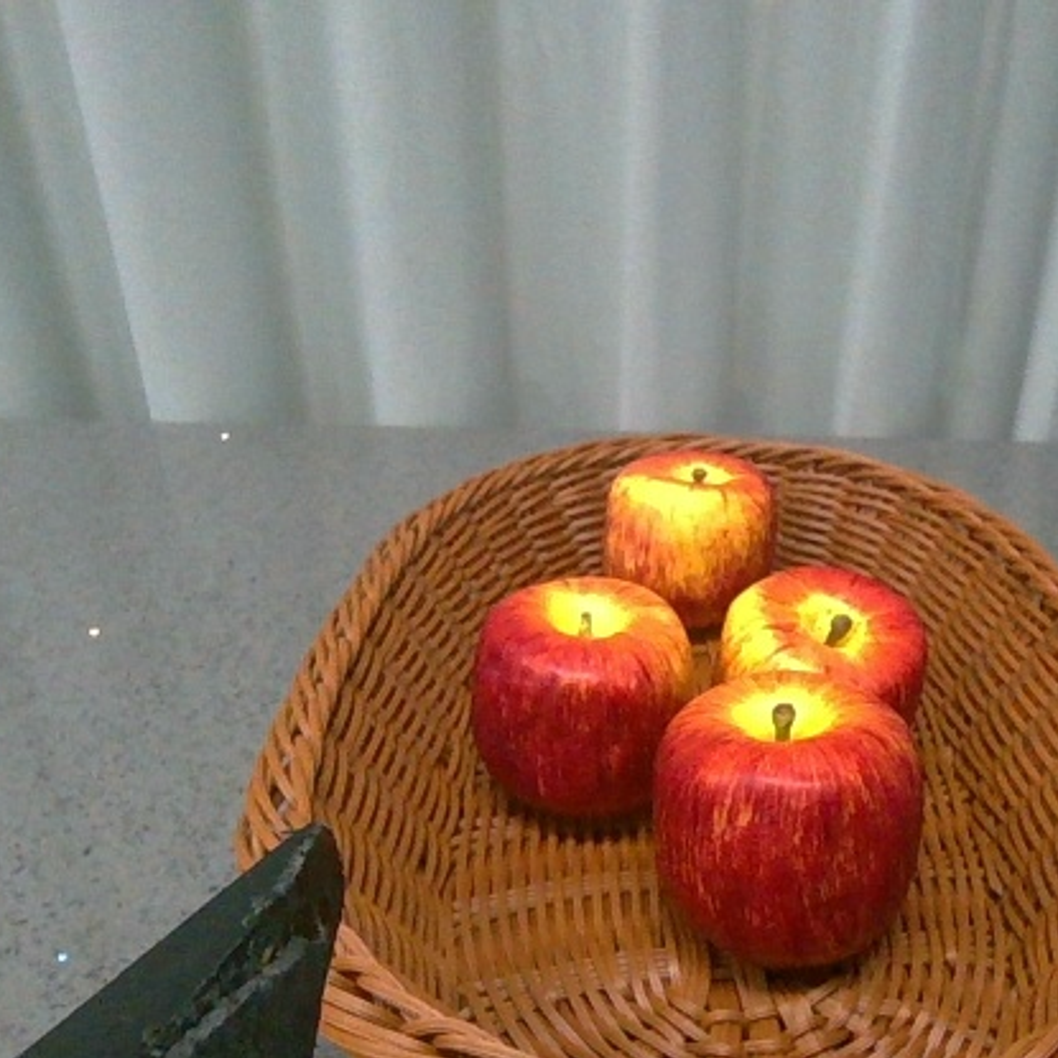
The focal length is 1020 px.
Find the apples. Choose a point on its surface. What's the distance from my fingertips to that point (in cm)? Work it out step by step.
Where the fingertips would meet: pixel (748, 841), depth ≈ 10.2 cm
Apples: pixel (783, 814), depth ≈ 22.9 cm
Forward = object depth - fingertip depth = 22.9 - 10.2 = 12.7 cm
Right of the fingertips ≈ 1.9 cm
Down from the fingertips ≈ 2.1 cm
Total distance = √(forward² + right² + down²) = √(12.7² + 1.9² + 2.1²) = 13.0 cm
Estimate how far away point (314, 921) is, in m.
0.092
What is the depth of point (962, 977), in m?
0.261
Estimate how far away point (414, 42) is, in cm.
56.6
